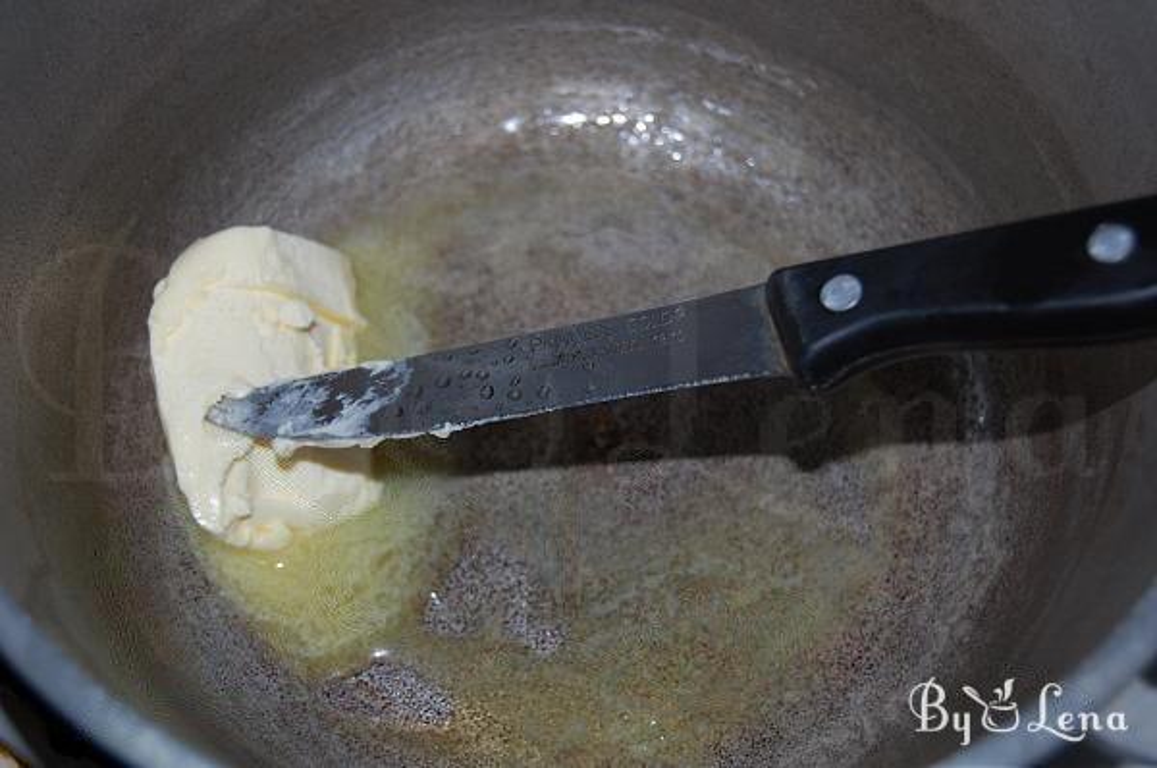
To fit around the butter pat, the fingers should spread 0.039 metres.
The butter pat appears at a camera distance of 0.393 metres.
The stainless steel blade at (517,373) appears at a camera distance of 0.356 metres.
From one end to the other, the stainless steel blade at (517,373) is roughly 0.102 metres.
